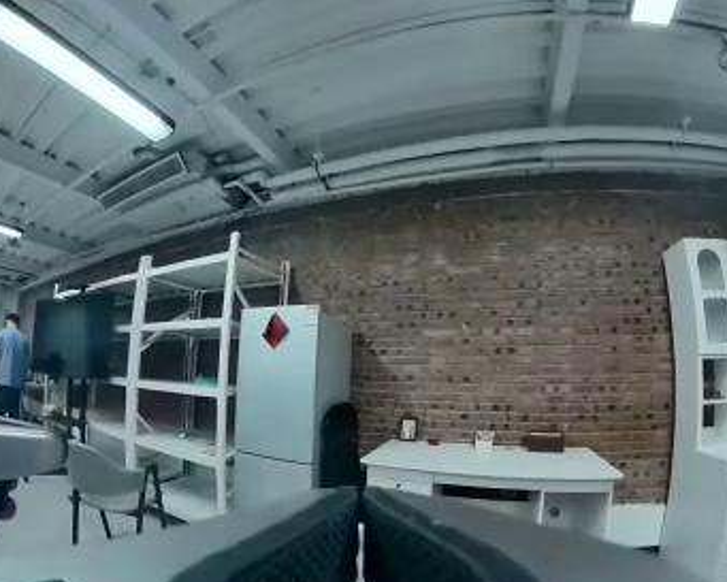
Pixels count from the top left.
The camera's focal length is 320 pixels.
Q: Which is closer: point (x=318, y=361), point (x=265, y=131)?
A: point (x=318, y=361)
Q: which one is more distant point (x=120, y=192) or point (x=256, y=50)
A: point (x=120, y=192)
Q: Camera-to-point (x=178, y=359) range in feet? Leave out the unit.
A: 8.6
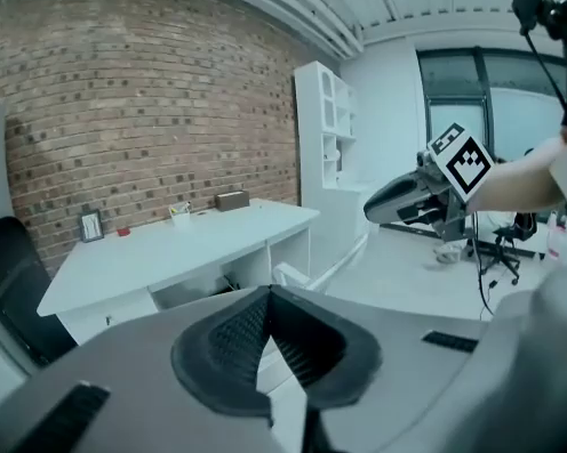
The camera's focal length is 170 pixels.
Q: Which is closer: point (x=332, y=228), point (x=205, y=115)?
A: point (x=205, y=115)
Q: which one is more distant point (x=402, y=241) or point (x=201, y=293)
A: point (x=402, y=241)
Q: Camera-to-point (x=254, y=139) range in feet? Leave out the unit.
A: 4.0
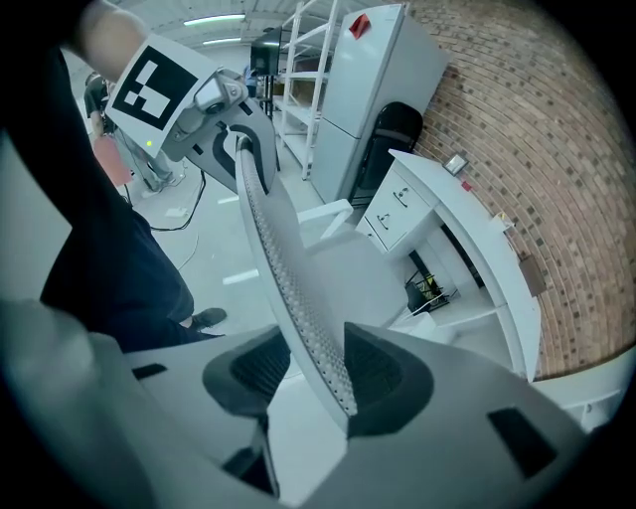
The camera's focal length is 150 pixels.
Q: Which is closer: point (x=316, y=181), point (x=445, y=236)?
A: point (x=445, y=236)
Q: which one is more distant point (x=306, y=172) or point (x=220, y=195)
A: point (x=306, y=172)
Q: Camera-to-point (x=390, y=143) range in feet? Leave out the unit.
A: 2.7
